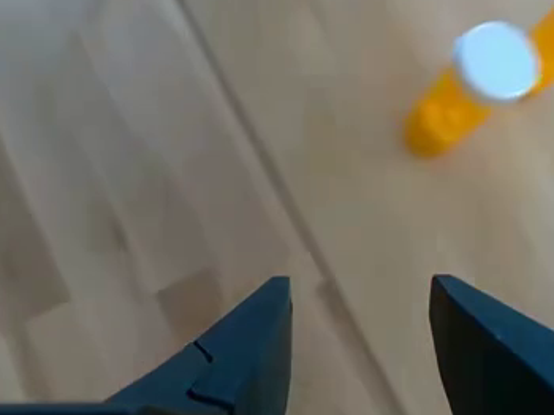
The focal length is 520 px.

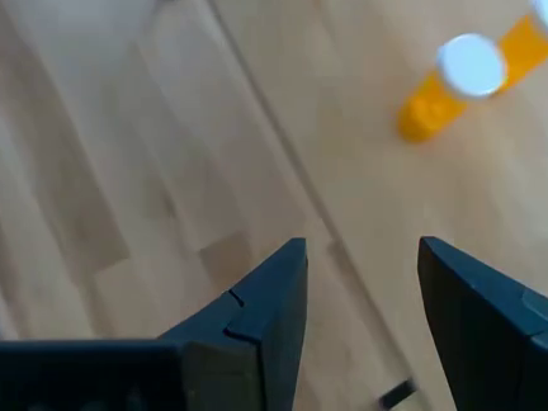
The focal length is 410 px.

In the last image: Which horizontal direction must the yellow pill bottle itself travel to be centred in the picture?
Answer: Left
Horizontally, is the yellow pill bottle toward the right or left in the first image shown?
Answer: Right
